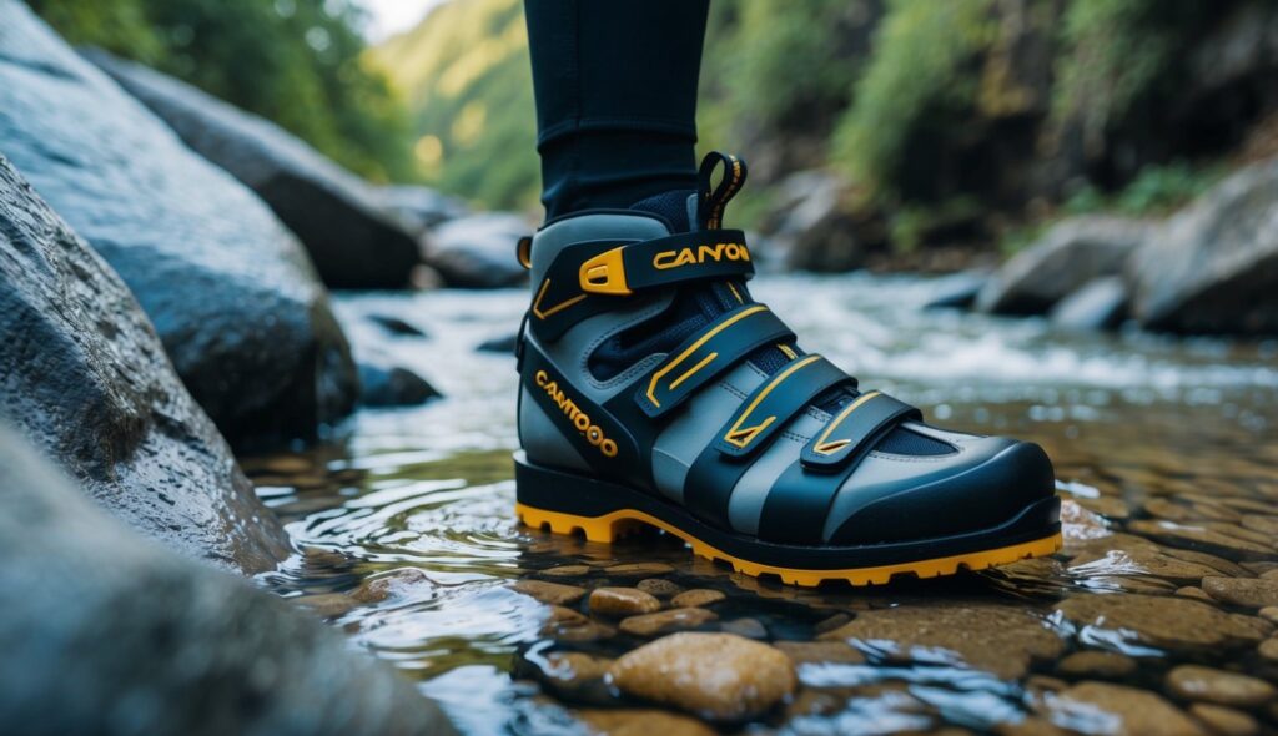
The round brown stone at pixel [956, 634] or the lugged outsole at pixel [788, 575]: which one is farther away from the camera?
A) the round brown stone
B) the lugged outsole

B) the lugged outsole

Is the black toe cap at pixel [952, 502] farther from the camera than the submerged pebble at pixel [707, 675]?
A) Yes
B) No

A) Yes

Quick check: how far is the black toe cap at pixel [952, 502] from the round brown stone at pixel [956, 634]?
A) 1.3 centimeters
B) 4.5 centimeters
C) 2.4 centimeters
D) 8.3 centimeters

D) 8.3 centimeters

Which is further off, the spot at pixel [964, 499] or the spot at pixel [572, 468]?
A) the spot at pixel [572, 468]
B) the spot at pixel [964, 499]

A) the spot at pixel [572, 468]

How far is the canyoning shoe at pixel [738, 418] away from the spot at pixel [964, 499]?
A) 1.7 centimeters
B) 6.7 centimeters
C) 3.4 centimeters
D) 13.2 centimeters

D) 13.2 centimeters

